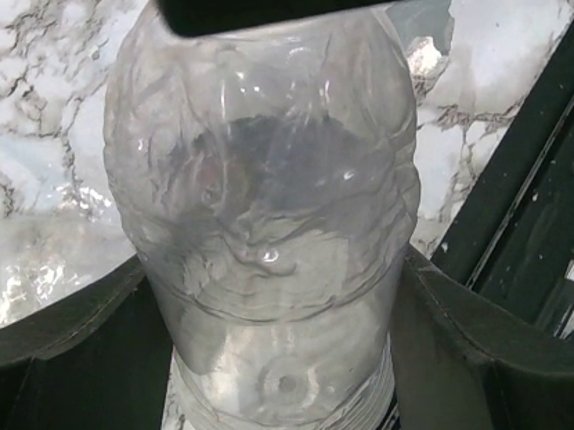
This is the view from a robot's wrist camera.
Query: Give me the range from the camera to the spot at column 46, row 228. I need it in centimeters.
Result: 27.0 cm
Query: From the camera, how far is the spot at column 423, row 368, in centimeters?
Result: 9.5 cm
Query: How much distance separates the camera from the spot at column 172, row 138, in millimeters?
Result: 75 mm
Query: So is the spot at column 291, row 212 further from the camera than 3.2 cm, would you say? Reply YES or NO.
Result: YES
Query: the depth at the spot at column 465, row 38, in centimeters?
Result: 31.8 cm
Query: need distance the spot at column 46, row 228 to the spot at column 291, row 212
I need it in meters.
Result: 0.226 m
